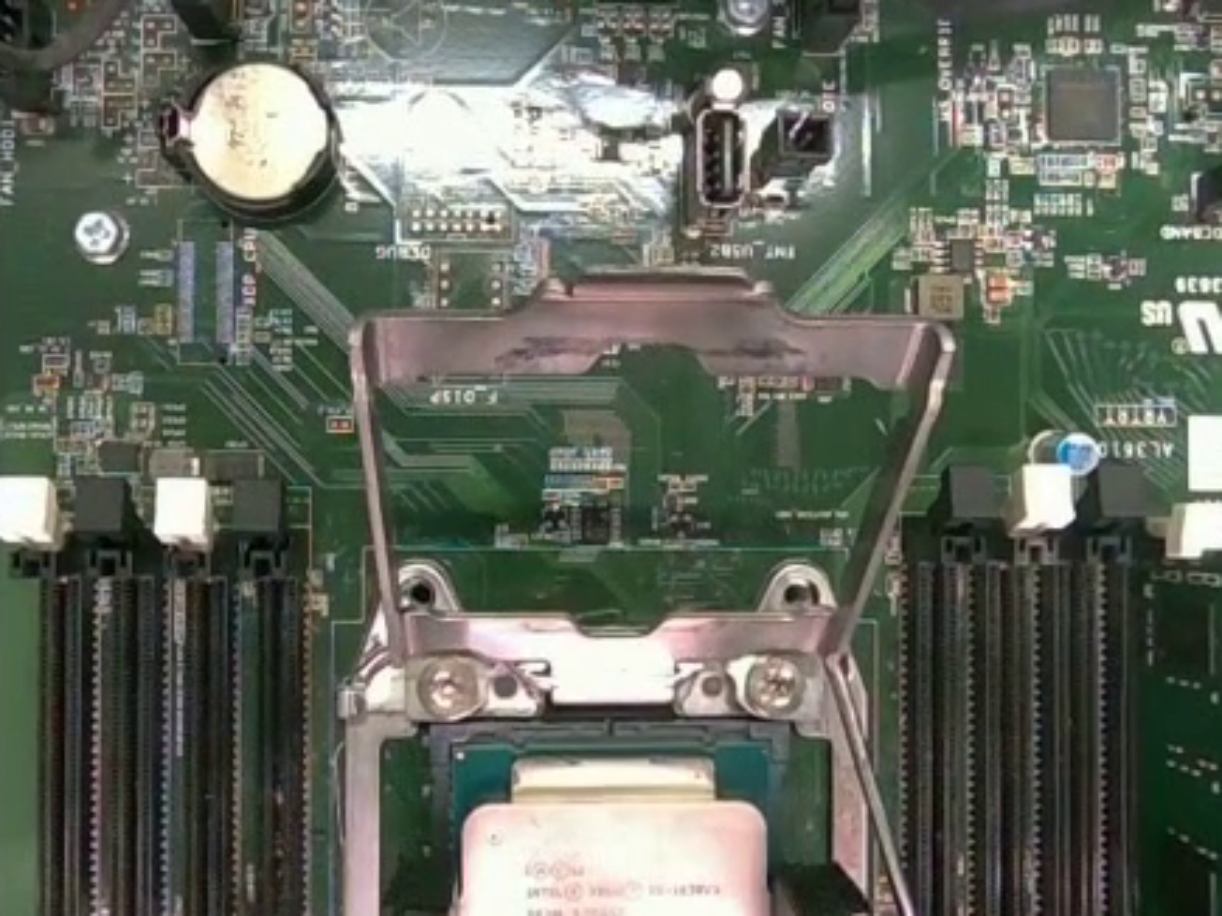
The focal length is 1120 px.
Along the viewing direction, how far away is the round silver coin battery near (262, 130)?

Approximately 15.8 cm.

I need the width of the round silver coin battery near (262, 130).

roughly 2.5 cm

